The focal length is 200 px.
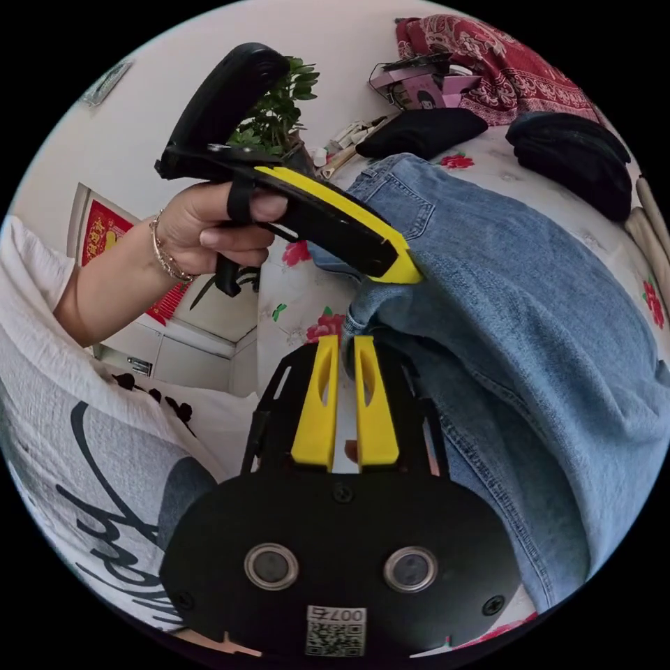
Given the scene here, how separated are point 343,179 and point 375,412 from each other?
2.131ft

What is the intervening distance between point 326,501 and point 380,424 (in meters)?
0.04

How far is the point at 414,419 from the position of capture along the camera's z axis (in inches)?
2.74

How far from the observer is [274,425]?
0.07m

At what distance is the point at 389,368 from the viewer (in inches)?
3.66

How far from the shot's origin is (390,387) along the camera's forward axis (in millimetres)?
83

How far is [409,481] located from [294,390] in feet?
0.19

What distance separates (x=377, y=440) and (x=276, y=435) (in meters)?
0.04

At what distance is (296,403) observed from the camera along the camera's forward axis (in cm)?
7.8

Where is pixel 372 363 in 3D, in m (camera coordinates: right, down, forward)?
(0.019, 0.010, 0.095)

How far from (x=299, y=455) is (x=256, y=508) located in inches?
0.92

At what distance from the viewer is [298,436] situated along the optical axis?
0.216ft

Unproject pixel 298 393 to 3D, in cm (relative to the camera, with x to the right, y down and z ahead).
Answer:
(-1.5, 2.2, 8.2)

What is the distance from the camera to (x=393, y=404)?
0.08 meters

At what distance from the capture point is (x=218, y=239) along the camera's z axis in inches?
4.13

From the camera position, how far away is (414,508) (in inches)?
1.53

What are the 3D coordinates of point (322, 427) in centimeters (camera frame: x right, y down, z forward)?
(-0.4, 3.1, 6.9)
